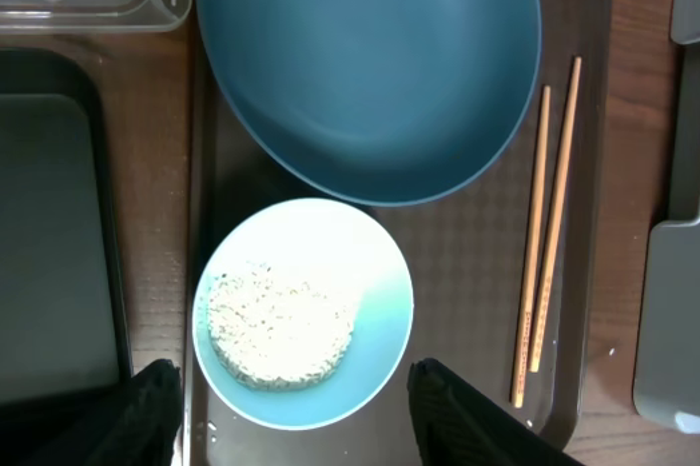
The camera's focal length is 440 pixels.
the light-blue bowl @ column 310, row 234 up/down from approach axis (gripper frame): 1.7 in down.
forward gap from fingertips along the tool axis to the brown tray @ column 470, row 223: 8.1 in.
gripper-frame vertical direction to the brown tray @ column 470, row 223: Down.
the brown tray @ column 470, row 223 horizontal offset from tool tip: 5.0 in to the right.
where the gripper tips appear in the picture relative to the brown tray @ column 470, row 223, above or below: Below.
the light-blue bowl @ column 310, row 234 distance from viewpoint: 10.1 in.
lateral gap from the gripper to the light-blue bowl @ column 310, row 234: 0.5 in to the right.
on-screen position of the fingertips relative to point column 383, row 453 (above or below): Above.
